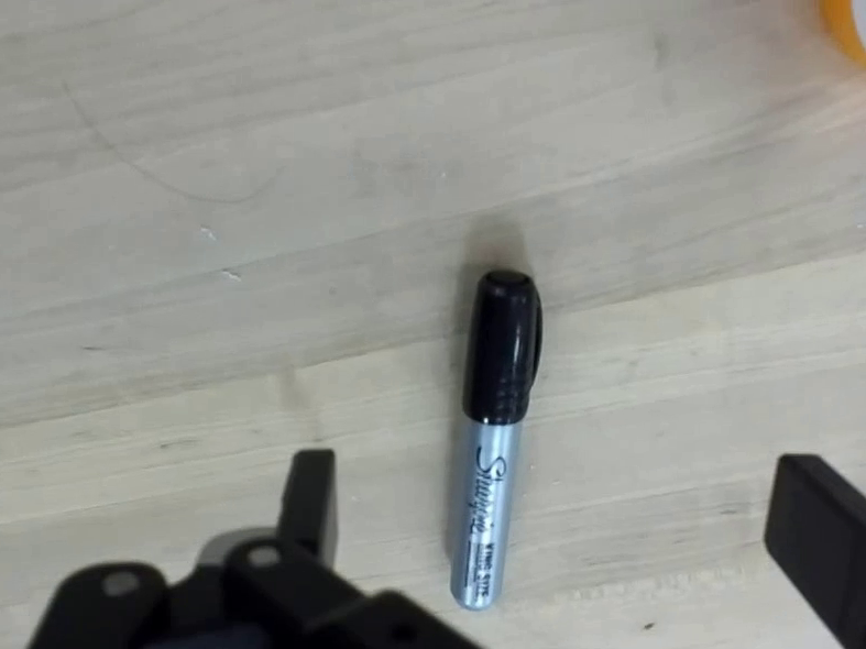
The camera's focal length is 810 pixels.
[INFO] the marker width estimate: 0.9 in
